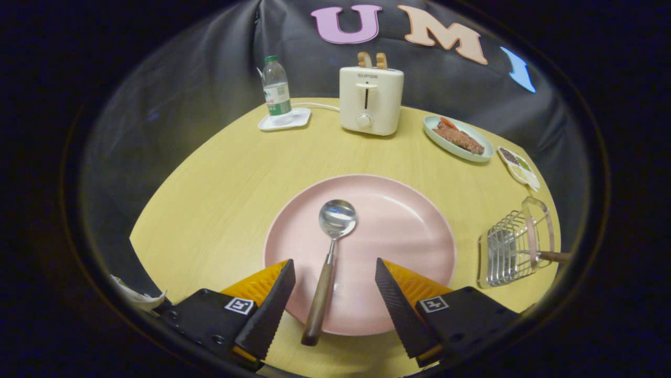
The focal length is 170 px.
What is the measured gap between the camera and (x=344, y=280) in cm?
16.0

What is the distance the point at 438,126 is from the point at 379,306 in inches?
17.82

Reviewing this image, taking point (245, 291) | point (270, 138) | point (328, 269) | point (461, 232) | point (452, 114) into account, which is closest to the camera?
point (245, 291)

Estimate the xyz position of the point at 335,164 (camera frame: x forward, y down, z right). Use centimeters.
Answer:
(28.5, -6.1, -0.7)

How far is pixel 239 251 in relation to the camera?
0.610 ft

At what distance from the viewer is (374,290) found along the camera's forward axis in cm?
15.1

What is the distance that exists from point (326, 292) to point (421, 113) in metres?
0.597

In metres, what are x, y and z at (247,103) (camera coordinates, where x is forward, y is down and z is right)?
(0.632, -0.519, -0.452)

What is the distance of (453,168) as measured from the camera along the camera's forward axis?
275 mm

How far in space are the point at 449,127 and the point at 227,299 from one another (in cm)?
51.5

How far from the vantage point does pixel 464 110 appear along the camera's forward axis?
438 millimetres

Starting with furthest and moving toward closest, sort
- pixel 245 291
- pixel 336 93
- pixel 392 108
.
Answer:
pixel 336 93 → pixel 392 108 → pixel 245 291

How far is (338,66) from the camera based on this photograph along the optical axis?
1.581 feet

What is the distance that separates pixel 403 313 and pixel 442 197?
8.58 inches

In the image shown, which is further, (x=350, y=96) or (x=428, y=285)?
(x=350, y=96)

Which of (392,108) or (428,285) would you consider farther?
(392,108)

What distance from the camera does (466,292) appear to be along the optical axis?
0.063m

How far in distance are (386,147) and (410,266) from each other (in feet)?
0.825

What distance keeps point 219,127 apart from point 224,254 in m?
0.751

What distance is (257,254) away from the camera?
18.4 centimetres

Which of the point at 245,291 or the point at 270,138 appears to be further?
the point at 270,138

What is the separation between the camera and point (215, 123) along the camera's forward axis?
1.886 ft

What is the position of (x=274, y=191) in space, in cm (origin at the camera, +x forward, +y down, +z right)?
(24.9, -0.7, -9.9)
